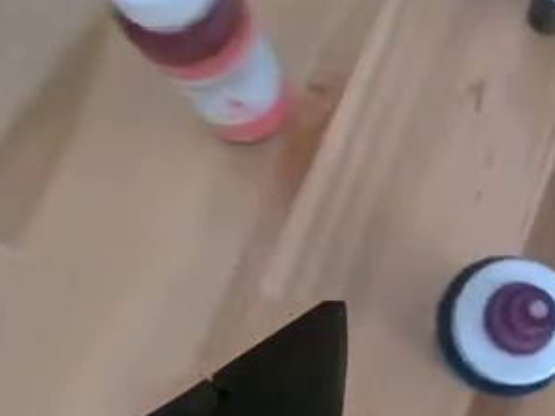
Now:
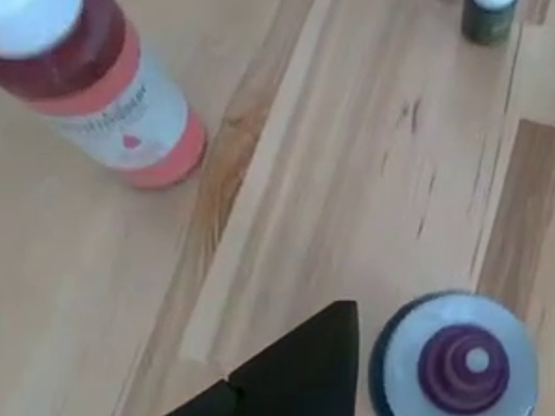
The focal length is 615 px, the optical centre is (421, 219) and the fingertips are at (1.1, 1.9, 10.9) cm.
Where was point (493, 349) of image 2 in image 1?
[549, 302]
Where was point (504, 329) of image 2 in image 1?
out of view
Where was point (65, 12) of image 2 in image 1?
out of view
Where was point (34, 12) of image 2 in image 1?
out of view
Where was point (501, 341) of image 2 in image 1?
[553, 297]
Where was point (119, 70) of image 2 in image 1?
[235, 47]
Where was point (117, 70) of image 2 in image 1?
[234, 47]
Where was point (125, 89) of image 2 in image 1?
[236, 63]
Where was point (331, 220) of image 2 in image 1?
[398, 184]
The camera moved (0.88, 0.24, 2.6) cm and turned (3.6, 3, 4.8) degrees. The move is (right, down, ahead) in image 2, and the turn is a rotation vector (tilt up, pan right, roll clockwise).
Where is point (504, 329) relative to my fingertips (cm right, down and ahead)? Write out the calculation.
Same point in image 1: out of view, so can't triangulate
Depth ≈ 10.6 cm
Right of the camera = (x - centre x) · depth / focal length = (504 - 421) · 10.6 / 615 = 1.4 cm
Down from the camera = (y - centre y) · depth / focal length = (329 - 219) · 10.6 / 615 = 1.9 cm
Offset = (right, down, depth) - fingertips = (1.4, 1.9, 10.6) - (1.1, 1.9, 10.9) = (0.3, 0.0, -0.3) cm
Would closing now pinch that exact spot? yes
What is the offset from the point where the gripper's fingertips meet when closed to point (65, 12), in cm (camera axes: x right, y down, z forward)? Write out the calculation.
Same point in image 1: out of view, so can't triangulate
Depth ≈ 13.4 cm
Right of the camera ≈ -7.9 cm
Down from the camera ≈ -4.6 cm
Offset = (right, down, depth) - fingertips = (-7.9, -4.6, 13.4) - (1.1, 1.9, 10.9) = (-9.0, -6.5, 2.5) cm
Would closing now pinch that exact spot? no
